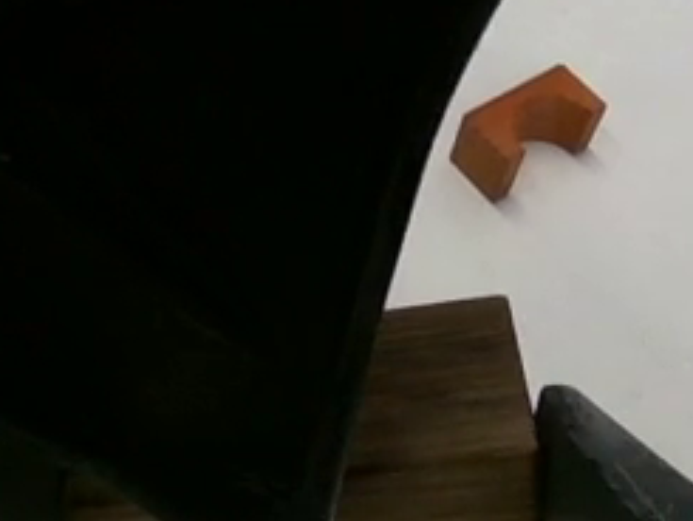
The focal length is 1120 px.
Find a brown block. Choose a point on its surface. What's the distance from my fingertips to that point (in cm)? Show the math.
Where the fingertips would meet: pixel (300, 413), depth ≈ 14.9 cm
Brown block: pixel (555, 109), depth ≈ 48.3 cm
Forward = object depth - fingertip depth = 48.3 - 14.9 = 33.4 cm
Right of the fingertips ≈ 9.8 cm
Down from the fingertips ≈ -8.9 cm
Total distance = √(forward² + right² + down²) = √(33.4² + 9.8² + (-8.9)²) = 35.9 cm
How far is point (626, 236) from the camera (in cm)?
47.8
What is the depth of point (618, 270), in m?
0.47
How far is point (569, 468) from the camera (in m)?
0.12
